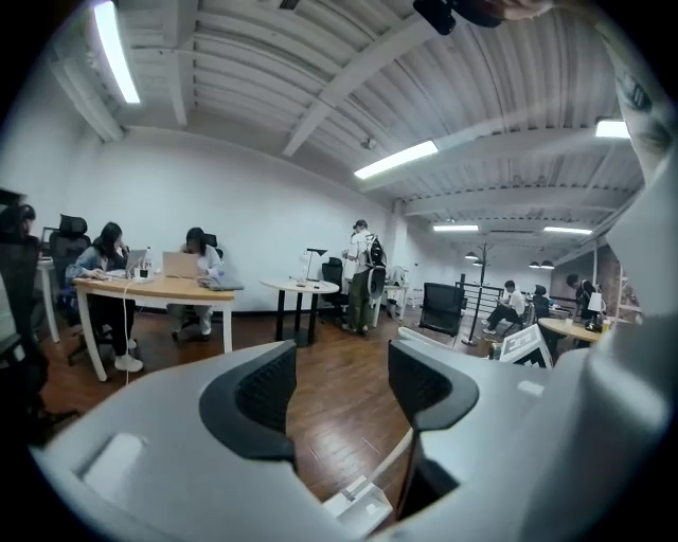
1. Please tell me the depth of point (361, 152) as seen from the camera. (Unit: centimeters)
234.3
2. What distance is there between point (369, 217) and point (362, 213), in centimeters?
22.2
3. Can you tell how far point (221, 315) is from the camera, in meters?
1.985
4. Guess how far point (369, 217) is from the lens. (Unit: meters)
3.529
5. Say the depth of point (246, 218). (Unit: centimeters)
205.4
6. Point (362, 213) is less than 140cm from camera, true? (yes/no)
no
